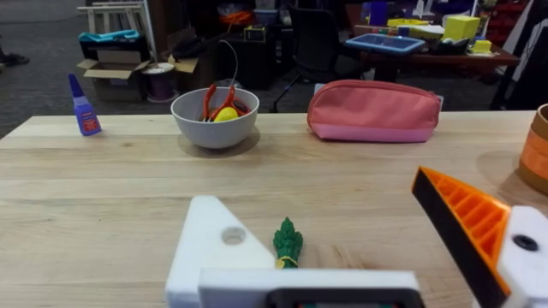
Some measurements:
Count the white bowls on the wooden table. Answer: One bowl.
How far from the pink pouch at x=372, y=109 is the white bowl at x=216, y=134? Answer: It's about 28.1 centimeters.
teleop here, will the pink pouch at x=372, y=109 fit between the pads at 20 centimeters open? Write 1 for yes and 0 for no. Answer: 1
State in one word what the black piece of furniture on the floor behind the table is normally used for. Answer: Sitting
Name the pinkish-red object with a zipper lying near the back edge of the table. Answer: It is a zippered pouch, like a pencil case.
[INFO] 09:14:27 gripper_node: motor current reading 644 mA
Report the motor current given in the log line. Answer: The motor current reading is 644 mA.
